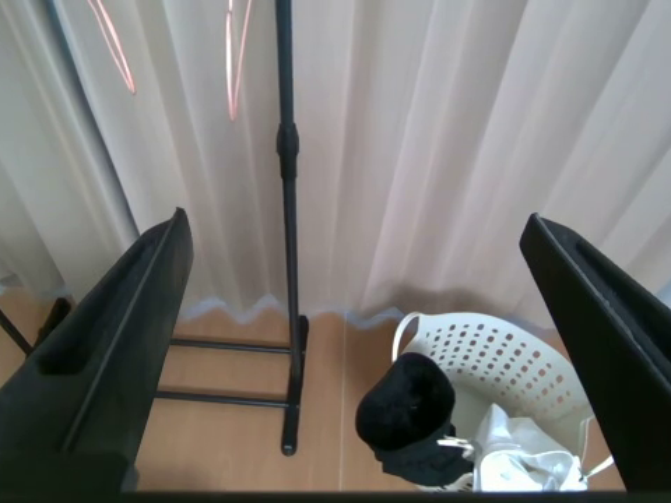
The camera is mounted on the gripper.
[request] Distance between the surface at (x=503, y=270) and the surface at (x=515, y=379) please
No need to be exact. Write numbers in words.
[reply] Twenty-nine centimetres.
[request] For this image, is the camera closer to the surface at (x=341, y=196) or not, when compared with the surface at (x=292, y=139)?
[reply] No.
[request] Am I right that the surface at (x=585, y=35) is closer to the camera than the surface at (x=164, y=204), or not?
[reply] Yes.
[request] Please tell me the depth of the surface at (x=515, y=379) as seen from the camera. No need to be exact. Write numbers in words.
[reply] One hundred eighteen centimetres.
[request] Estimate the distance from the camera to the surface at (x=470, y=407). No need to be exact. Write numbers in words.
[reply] One hundred twenty-eight centimetres.
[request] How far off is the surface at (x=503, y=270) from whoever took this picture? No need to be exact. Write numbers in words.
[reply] One hundred twenty-six centimetres.
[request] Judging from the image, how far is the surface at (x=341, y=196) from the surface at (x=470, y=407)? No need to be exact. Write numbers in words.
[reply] Sixty-nine centimetres.
